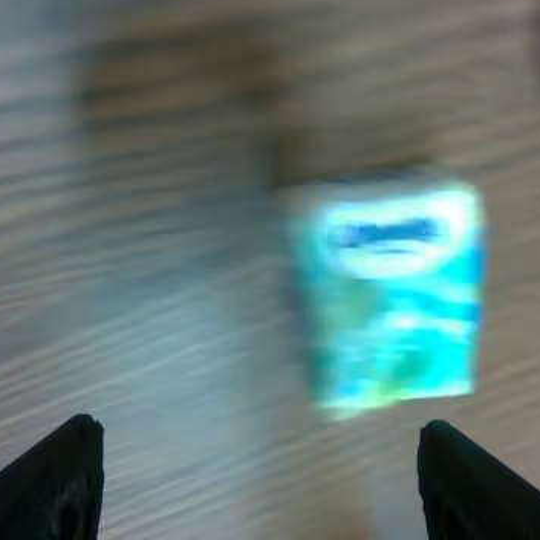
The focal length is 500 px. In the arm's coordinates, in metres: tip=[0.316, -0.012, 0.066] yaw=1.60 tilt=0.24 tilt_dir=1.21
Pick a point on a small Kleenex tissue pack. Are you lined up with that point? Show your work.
Small Kleenex tissue pack: pixel (386, 225)
Where the gripper would land: (224, 260)
Offset right in the picture: about 0.047 m
Offset up in the picture: about 0.014 m
Picture right, in the arm's axes = (cos(yaw), sin(yaw)) = (cos(1.60), sin(1.60)) = (-0.029, 1.000)
Picture up, in the arm's axes = (-sin(yaw), cos(yaw)) = (-1.000, -0.029)
Move = offset right * picture right + offset up * picture up = 0.047 * (-0.029, 1.000) + 0.014 * (-1.000, -0.029) = (-0.015, 0.047) m
New position = tip + move = (0.316, -0.012) + (-0.015, 0.047) = (0.301, 0.035) m
Length of the move = sqrt((-0.015)^2 + 0.047^2) = 0.049 m
Lined up (within 0.02 m)? 0.049 >= 0.02, so no
